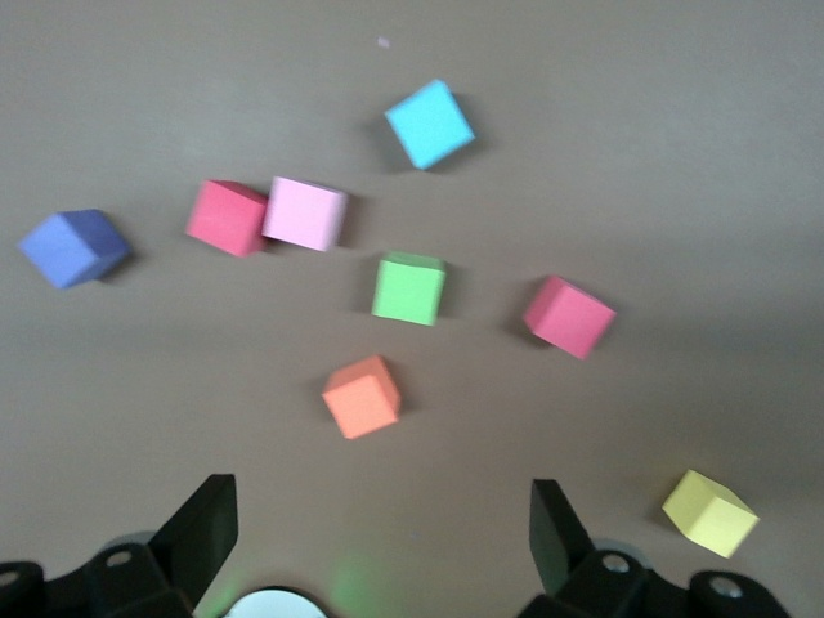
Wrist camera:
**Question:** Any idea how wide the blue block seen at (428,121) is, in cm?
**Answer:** Side to side, the width of the blue block seen at (428,121) is about 6 cm.

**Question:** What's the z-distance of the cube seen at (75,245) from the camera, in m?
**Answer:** From the lens, the cube seen at (75,245) is about 0.51 m away.

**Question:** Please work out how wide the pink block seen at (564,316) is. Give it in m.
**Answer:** To fit around the pink block seen at (564,316), the fingers should spread 0.08 m.

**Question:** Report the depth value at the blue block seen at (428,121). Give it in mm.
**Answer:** The distance between the lens and the blue block seen at (428,121) is 466 mm.

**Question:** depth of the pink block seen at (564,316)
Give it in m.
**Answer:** The camera sees the pink block seen at (564,316) at a depth of 0.51 m.

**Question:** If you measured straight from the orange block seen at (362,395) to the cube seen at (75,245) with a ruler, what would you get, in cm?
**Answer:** Straight-line distance, the orange block seen at (362,395) to the cube seen at (75,245): 34 cm.

